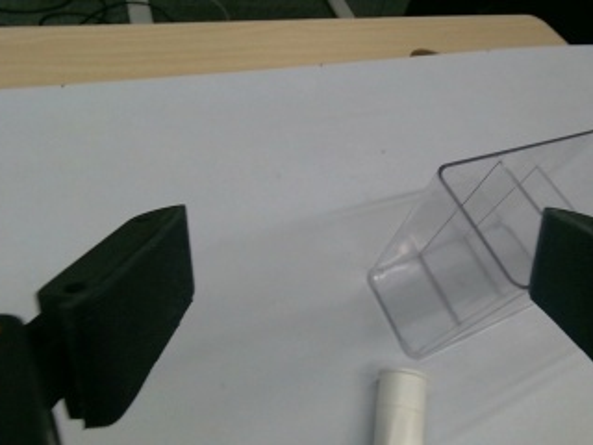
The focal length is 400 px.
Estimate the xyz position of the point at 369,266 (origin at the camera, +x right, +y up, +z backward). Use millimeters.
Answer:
(47, -28, -254)

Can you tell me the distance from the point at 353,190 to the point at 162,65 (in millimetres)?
196

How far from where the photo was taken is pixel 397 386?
0.199 metres

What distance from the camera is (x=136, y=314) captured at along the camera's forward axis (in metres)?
0.074

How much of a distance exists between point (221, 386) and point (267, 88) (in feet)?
0.743

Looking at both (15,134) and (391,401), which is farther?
(15,134)

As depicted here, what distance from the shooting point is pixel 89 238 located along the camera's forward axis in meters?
0.237

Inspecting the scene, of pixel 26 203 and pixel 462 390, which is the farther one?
pixel 26 203

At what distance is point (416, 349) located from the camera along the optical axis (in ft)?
0.746

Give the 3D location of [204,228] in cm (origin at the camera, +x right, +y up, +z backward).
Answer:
(-5.5, -0.4, -25.1)

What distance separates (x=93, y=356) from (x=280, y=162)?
0.768 ft

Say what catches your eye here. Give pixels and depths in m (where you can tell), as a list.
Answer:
- white tube (401, 405): 0.197 m
- organizer (508, 251)

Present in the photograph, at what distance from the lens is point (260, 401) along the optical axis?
0.202 metres

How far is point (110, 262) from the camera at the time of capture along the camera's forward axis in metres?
0.072

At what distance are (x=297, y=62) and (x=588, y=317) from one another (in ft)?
1.166

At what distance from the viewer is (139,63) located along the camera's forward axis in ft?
1.124

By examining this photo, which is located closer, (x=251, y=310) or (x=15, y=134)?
(x=251, y=310)

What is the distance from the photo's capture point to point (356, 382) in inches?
8.42
